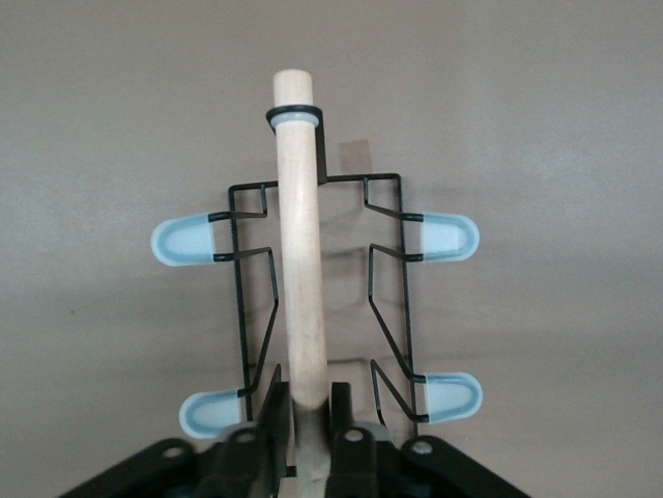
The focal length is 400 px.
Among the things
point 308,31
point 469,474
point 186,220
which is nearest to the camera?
point 469,474

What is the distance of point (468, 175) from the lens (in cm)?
31.2

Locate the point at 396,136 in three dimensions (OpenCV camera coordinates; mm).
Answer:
(48, -91, 311)

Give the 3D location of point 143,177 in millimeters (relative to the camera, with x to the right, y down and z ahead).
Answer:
(-149, -59, 310)

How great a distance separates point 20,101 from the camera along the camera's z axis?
1.010 feet

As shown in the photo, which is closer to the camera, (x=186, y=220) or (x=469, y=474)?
(x=469, y=474)

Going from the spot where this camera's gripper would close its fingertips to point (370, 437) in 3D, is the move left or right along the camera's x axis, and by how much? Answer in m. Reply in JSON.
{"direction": "right", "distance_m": 0.021}

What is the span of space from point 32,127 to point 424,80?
30.6 centimetres

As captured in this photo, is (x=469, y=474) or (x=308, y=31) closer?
(x=469, y=474)

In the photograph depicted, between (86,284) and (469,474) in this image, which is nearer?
(469,474)

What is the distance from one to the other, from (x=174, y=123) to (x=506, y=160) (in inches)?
10.20

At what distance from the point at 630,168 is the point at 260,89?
0.970ft

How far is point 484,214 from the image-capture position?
0.313 meters

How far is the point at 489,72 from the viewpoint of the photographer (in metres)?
0.309

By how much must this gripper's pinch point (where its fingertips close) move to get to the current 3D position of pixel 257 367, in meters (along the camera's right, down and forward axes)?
(-0.050, 0.027, 0.149)

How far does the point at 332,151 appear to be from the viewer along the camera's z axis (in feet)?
1.020

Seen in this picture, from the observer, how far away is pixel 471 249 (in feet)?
0.544

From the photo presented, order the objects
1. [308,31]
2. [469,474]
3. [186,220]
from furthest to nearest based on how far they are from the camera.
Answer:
1. [308,31]
2. [186,220]
3. [469,474]

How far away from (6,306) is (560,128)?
1.497 ft

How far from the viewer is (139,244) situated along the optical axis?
312mm

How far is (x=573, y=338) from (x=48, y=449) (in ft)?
1.400

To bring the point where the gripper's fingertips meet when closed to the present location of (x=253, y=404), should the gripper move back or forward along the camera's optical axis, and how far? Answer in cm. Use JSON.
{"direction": "forward", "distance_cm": 15.3}

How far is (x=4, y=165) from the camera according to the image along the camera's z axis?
1.014ft

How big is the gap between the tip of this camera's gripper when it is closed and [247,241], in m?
0.175

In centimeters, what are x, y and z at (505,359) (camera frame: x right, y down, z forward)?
(13.5, 8.4, 31.7)

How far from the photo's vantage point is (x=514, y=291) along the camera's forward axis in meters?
0.315

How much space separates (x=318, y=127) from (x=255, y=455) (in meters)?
0.105
